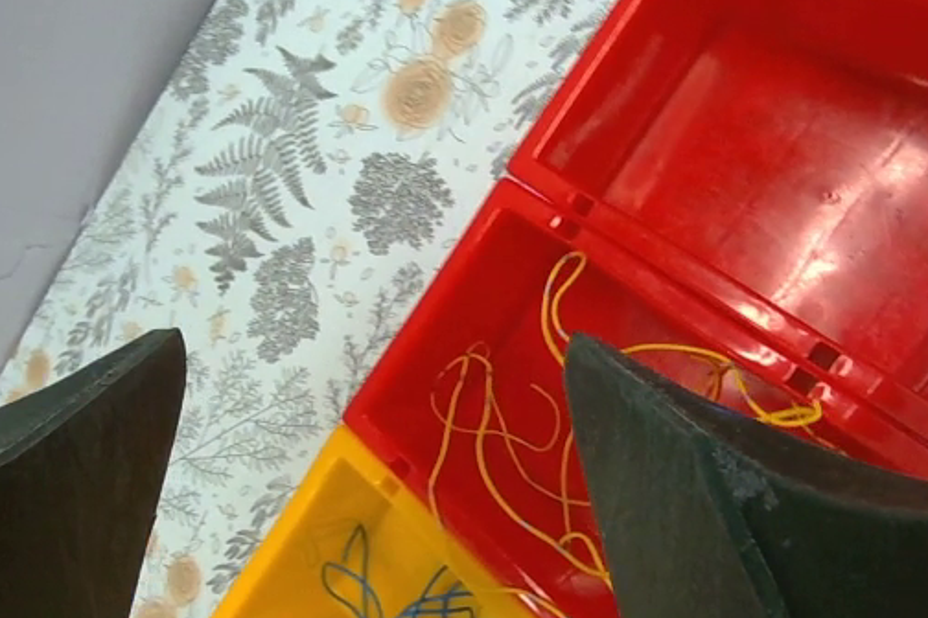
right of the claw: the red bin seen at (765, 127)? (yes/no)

Yes.

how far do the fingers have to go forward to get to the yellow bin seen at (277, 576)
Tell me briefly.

1.4cm ahead.

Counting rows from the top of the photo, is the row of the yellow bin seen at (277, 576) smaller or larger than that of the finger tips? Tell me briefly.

The row number is larger for the yellow bin seen at (277, 576).

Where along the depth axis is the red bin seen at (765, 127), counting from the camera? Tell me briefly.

The red bin seen at (765, 127) sits about 30.0cm away.

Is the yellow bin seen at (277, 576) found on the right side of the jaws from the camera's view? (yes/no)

No.

